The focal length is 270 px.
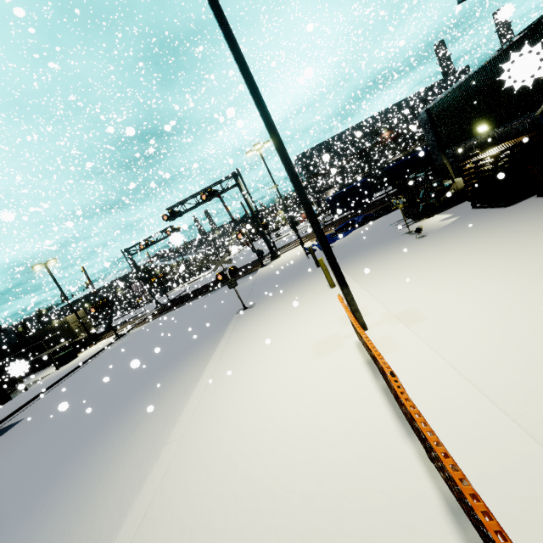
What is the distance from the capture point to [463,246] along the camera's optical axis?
8273 millimetres

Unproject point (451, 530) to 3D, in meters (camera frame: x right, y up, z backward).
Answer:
(1.53, -2.20, -2.30)

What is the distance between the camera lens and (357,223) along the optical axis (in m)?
22.0

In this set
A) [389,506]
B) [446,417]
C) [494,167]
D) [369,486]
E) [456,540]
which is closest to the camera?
[456,540]

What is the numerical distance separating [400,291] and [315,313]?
2.48m

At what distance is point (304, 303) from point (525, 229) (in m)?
6.62

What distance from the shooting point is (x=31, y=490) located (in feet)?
22.6

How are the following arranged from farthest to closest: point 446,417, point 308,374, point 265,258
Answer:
point 265,258 → point 308,374 → point 446,417

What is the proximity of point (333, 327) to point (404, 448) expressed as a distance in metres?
3.83

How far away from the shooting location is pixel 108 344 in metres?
24.9

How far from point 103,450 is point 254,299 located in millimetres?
8574

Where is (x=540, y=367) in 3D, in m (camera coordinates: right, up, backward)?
(3.44, -1.23, -3.47)

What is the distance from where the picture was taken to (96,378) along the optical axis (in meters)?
15.3

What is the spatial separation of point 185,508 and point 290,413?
196 centimetres

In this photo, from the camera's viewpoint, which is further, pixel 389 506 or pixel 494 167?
pixel 494 167

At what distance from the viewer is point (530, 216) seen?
8.02 m

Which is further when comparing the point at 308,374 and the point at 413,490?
the point at 308,374

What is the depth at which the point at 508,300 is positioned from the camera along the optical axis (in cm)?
496

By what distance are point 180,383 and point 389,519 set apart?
25.0ft

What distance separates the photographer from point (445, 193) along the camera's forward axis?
43.7 feet

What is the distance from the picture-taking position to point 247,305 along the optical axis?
13531 millimetres

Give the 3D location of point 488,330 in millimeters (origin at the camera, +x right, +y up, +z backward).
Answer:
(3602, -980, -4512)

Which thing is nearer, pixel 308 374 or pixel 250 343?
pixel 308 374
